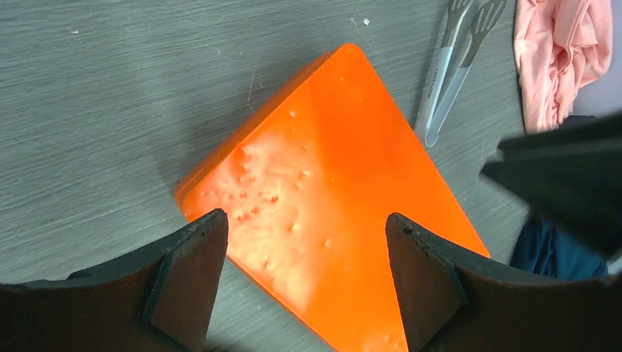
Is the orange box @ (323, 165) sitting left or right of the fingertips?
right
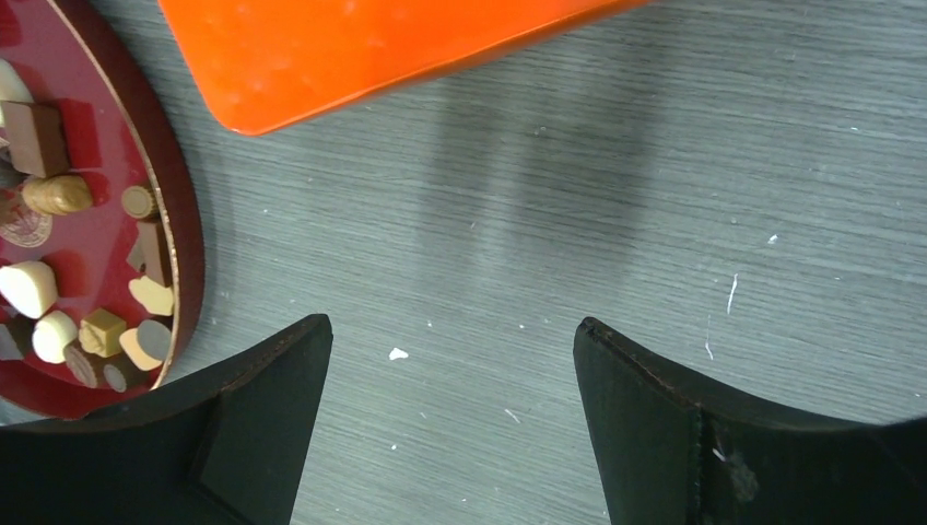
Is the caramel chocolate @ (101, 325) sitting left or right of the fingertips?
left
